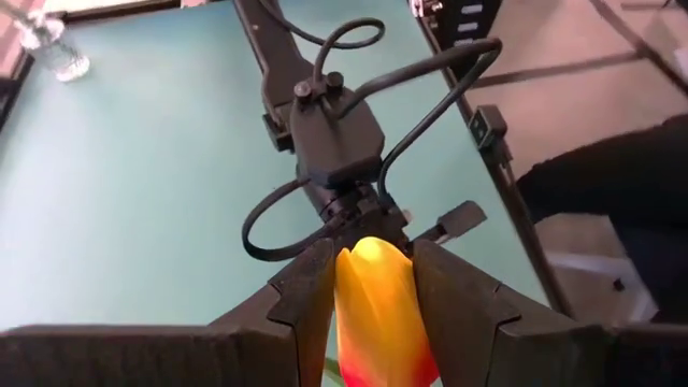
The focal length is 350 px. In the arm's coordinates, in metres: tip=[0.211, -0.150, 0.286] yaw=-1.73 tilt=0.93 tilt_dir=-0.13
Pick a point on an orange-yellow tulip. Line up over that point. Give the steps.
Orange-yellow tulip: pixel (385, 355)
Going straight down, the gripper lands at: (378, 257)
Gap right in the picture ≈ 0.000 m
Gap up in the picture ≈ -0.028 m
Picture right, in the arm's axes = (cos(yaw), sin(yaw)) = (cos(-1.73), sin(-1.73)) = (-0.159, -0.987)
Picture up, in the arm's axes = (-sin(yaw), cos(yaw)) = (0.987, -0.159)
Move = gap right · picture right + gap up · picture up = 0.000 · (-0.159, -0.987) + (-0.028) · (0.987, -0.159) = (-0.028, 0.004) m
Target = tip + move = (0.211, -0.150) + (-0.028, 0.004) = (0.183, -0.146) m
Distance to move = √((-0.028)² + 0.004²) = 0.028 m
Lined up before moving (within 0.02 m)? 0.028 ≥ 0.02, so no
